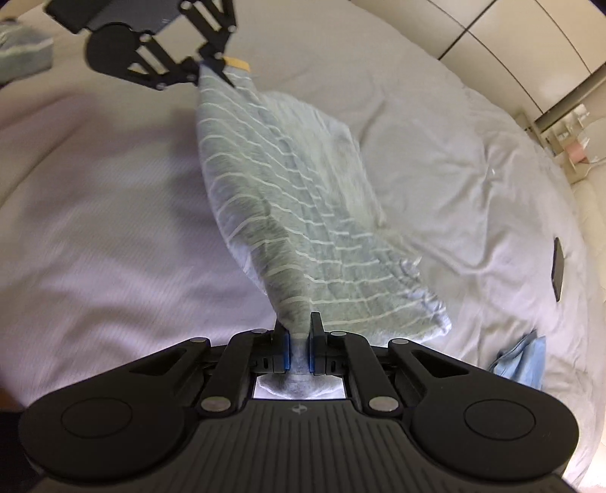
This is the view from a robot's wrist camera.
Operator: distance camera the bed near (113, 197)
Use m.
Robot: Maybe 0.224 metres.
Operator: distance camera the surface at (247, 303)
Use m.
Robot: Maybe 0.246 metres.
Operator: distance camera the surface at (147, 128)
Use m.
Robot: Maybe 0.266 metres.
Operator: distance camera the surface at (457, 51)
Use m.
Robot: Maybe 1.352 metres.
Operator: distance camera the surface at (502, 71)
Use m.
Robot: Maybe 1.283 metres.
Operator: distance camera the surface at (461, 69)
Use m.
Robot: Maybe 1.449 metres.
